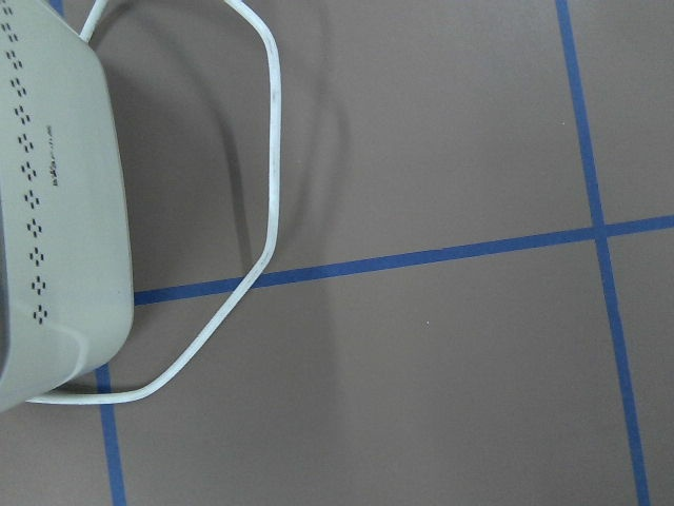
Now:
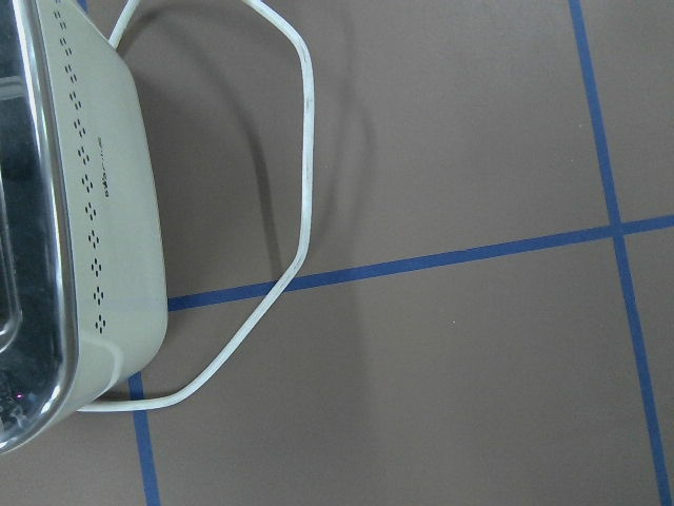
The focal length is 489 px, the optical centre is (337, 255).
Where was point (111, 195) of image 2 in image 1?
[61, 184]
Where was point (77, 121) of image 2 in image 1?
[19, 108]
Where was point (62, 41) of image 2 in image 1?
[5, 27]
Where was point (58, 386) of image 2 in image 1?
out of view
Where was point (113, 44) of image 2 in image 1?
[84, 36]
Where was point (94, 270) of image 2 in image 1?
[33, 259]
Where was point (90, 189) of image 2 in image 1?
[32, 177]
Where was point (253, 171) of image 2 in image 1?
[225, 164]
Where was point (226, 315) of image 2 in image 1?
[195, 310]
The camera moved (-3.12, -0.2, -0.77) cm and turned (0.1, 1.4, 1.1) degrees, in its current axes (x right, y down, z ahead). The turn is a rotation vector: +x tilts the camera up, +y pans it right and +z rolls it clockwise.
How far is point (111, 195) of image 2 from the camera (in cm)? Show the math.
In image 1: (61, 184)
Lens distortion: small
Without the rotation = (61, 184) rotated by (-0.1, -1.4, -1.1) degrees = (44, 189)
Shift in x = 44 - 111 = -67 px
Pixels from centre = 44 - 337 = -293 px
Depth = (focal length * move right - pixels from centre * move ahead) / shift = (489 * (-3.12) - (-293) * (-0.77)) / (-67) = (-1525.68 - 225.61) / (-67) = -1751.29 / (-67) = 26.1 cm
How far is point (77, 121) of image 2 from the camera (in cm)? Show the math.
In image 1: (19, 108)
Lens distortion: small
Without the rotation = (19, 108) rotated by (-0.1, -1.4, -1.1) degrees = (-1, 113)
Shift in x = -1 - 77 = -78 px
Pixels from centre = -1 - 337 = -338 px
Depth = (focal length * move right - pixels from centre * move ahead) / shift = (489 * (-3.12) - (-338) * (-0.77)) / (-78) = (-1525.68 - 260.26) / (-78) = -1785.94 / (-78) = 22.9 cm
